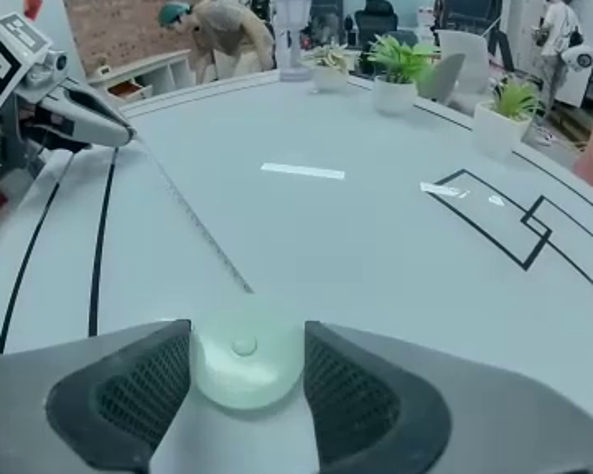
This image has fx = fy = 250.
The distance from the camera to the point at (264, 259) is 15.5 centimeters.
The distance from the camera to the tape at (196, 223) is 17.5 centimeters.
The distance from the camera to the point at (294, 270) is 15.0 centimeters.
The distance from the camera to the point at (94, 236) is 16.0 centimeters.
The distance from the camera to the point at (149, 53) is 216.5 centimeters.
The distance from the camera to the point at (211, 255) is 15.5 centimeters.
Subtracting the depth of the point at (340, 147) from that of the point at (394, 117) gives 5.7 centimeters.
